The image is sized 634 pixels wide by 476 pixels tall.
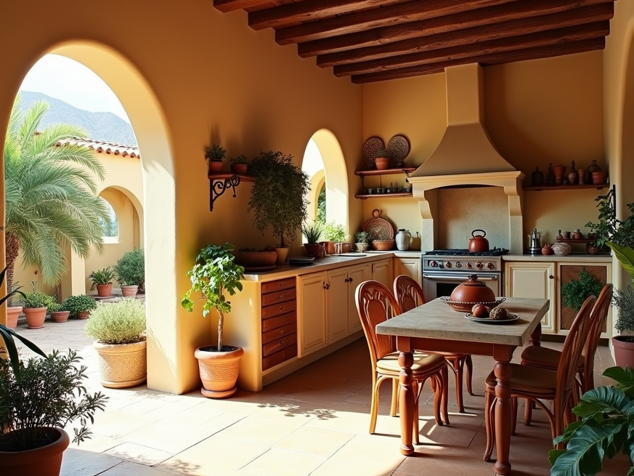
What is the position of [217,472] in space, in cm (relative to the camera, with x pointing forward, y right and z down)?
(306, -56, 133)

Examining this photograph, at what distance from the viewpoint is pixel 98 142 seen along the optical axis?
10004 millimetres

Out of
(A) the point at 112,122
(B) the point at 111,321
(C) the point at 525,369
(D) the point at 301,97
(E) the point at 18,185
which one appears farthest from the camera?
(A) the point at 112,122

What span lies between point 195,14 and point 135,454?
3.55 m

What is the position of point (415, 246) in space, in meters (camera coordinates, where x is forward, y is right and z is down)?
(7.68, 1.39, 0.12)

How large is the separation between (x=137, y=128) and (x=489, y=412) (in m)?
3.34

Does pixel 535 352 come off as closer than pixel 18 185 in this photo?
Yes

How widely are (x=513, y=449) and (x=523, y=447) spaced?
2.8 inches

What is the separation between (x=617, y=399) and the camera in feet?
7.22

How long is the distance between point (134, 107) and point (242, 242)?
1623mm

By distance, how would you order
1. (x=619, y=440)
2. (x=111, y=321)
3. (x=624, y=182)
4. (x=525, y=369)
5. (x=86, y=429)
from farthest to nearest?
1. (x=624, y=182)
2. (x=111, y=321)
3. (x=525, y=369)
4. (x=86, y=429)
5. (x=619, y=440)

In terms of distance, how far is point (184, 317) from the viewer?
176 inches

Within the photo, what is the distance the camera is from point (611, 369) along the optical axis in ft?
7.58

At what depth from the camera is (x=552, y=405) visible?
4096mm

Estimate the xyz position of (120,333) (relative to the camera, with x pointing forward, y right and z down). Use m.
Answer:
(4.55, -1.66, 0.80)

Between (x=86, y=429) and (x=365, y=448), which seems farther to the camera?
(x=365, y=448)

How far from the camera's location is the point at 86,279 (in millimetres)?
10503

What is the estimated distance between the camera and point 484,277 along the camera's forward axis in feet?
21.8

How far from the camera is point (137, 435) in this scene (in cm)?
357

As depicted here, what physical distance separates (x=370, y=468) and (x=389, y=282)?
162 inches

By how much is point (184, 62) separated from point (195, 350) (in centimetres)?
242

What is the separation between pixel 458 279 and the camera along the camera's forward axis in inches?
266

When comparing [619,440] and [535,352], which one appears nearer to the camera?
[619,440]
